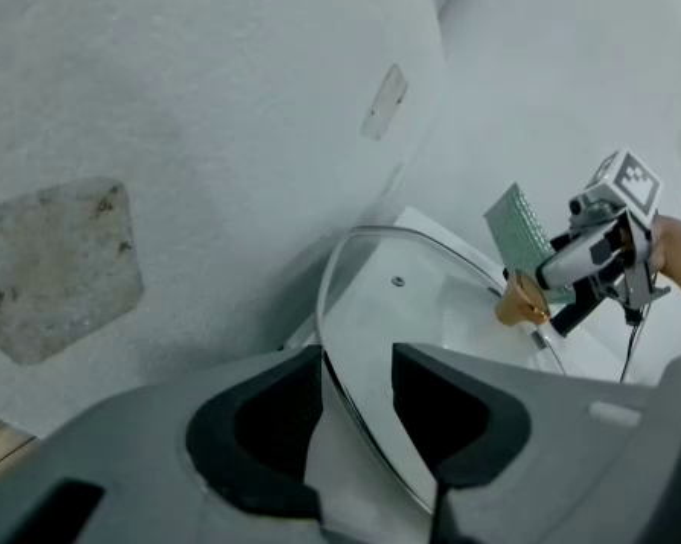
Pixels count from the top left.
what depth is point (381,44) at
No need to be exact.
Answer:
4 inches
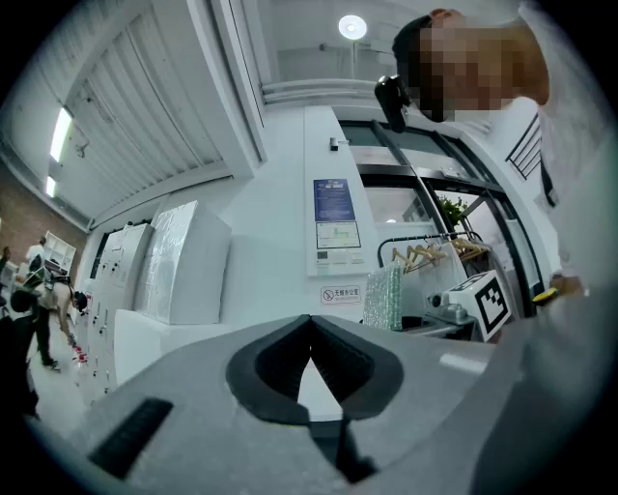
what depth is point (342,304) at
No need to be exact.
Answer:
33 inches
